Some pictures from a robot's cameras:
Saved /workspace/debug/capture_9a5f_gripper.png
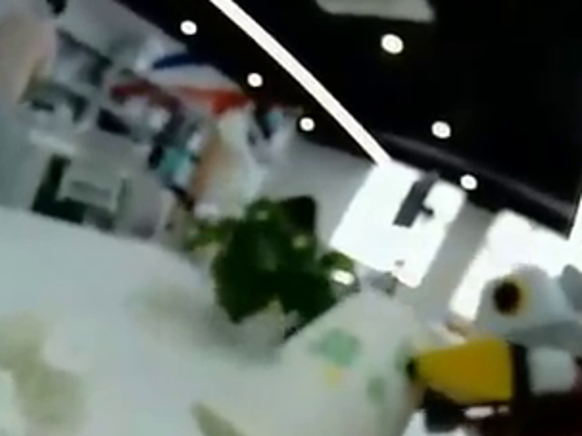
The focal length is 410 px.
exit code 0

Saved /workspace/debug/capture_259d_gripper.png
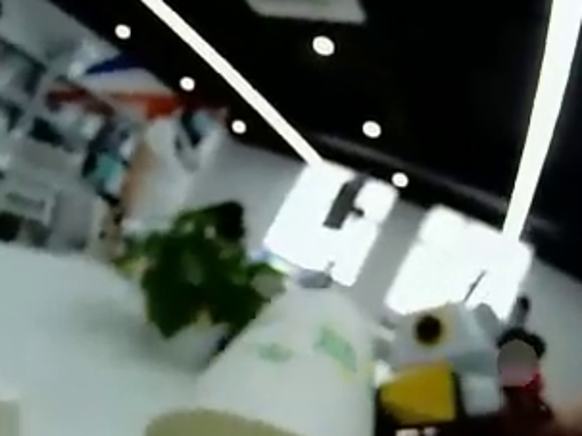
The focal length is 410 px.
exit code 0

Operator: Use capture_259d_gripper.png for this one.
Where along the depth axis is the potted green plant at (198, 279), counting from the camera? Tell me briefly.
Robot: Somewhere near 0.76 metres.
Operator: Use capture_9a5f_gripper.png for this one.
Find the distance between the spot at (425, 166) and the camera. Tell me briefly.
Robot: It's 5.38 metres away.
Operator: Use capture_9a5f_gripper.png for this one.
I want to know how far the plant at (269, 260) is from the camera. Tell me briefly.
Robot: The plant at (269, 260) sits about 0.78 metres away.
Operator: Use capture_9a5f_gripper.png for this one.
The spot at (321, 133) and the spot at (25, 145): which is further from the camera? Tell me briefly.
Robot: The spot at (321, 133) is deeper.
